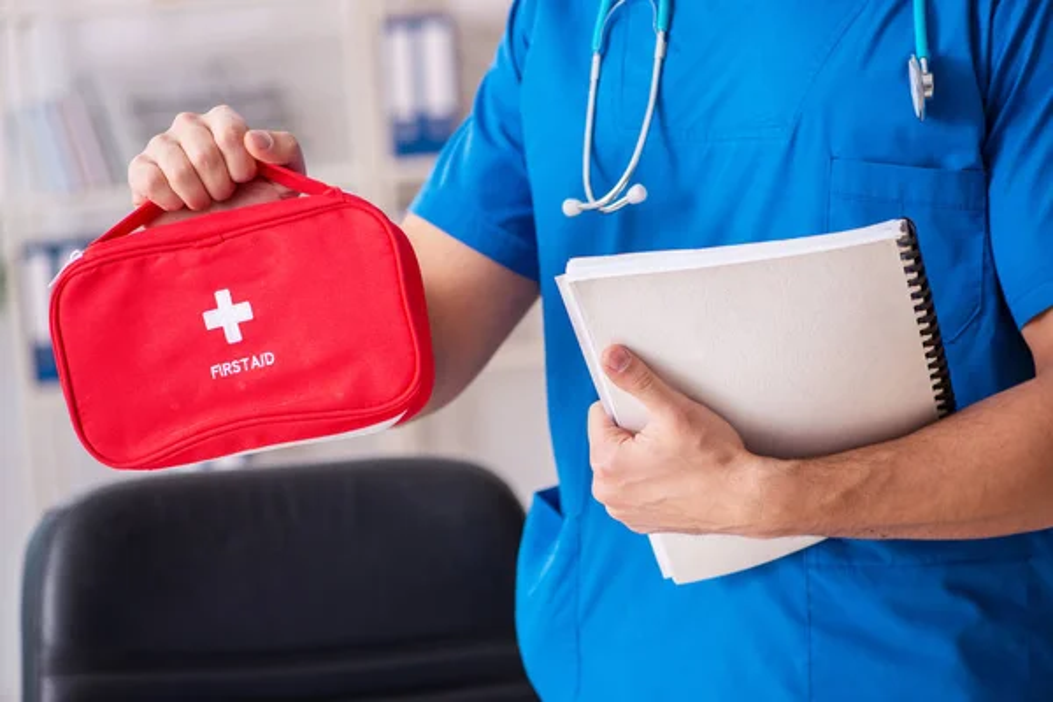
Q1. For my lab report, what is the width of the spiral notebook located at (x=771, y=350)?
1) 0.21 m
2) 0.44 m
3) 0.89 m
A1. 1)

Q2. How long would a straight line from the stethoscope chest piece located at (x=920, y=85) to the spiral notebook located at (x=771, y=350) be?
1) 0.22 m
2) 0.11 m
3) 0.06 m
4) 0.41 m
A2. 1)

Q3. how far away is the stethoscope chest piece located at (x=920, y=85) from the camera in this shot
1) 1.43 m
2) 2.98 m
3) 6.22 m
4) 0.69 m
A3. 1)

